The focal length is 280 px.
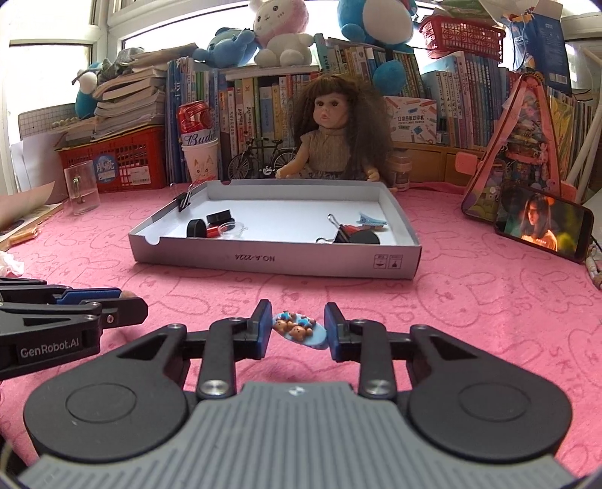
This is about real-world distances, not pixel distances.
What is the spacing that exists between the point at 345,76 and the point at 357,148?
0.437 feet

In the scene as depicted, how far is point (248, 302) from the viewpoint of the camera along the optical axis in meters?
0.23

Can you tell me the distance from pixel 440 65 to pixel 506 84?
0.571 feet

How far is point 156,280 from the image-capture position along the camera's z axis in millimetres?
254

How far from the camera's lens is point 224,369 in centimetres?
6.5

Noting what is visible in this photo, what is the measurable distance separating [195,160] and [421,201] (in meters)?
0.44

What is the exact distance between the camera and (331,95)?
43.3 centimetres

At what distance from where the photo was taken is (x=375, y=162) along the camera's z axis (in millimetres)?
472

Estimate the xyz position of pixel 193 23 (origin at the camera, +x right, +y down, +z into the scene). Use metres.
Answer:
(-0.326, -0.674, 0.633)

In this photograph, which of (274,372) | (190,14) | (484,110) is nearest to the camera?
(274,372)

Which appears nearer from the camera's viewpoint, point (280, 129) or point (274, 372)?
point (274, 372)

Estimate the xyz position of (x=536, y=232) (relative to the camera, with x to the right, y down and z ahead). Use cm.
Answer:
(34.3, -1.1, 29.5)

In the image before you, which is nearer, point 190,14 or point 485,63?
point 485,63

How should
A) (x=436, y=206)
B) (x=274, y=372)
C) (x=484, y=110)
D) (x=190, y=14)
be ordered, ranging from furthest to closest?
(x=190, y=14) > (x=484, y=110) > (x=436, y=206) > (x=274, y=372)

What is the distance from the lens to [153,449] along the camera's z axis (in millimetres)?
35

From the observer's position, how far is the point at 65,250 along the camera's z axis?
0.31 m

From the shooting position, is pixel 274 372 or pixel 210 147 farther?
pixel 210 147

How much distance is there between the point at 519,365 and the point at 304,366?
16.1cm

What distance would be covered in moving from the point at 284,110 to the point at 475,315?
542 mm

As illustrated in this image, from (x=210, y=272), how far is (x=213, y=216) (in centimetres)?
10.8

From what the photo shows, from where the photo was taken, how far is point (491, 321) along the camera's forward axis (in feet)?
0.62

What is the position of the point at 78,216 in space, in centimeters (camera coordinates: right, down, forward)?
(-45.8, -4.9, 45.1)

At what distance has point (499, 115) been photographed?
1.613 ft
